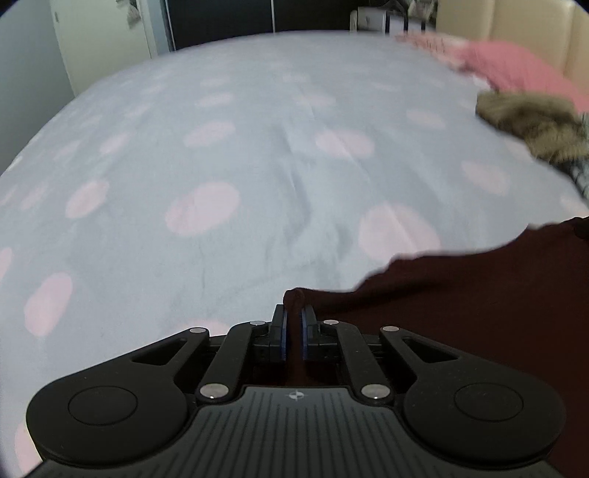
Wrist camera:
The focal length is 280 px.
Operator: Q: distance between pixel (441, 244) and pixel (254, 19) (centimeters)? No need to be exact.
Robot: Roughly 223 cm in a straight line.
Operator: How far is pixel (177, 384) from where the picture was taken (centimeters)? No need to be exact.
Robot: Pixel (177, 384) sits about 6 cm away.
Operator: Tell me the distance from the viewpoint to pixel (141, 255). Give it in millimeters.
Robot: Looks like 210 mm.
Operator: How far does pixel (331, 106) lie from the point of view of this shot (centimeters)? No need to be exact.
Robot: Maybe 39 cm.
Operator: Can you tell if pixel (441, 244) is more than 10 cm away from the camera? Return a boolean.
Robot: true
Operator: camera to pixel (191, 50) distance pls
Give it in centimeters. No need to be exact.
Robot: Looks like 92 cm.
